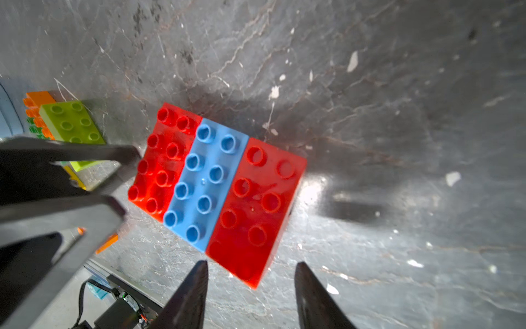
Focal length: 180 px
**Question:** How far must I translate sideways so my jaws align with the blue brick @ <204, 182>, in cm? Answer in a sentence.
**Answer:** The sideways correction needed to align the end effector with the blue brick @ <204, 182> is 2.7 cm to the left.

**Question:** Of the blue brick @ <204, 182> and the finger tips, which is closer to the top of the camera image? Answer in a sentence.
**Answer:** The blue brick @ <204, 182> is nearer the top of the camera image than the finger tips.

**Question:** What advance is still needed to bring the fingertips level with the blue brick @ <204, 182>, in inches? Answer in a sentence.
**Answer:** Looking down the gripper's axis, the fingertips are behind the blue brick @ <204, 182> by 0.9 in.

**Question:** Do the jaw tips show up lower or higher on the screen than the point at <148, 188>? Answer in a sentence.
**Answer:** The jaw tips are lower in the 2D image.

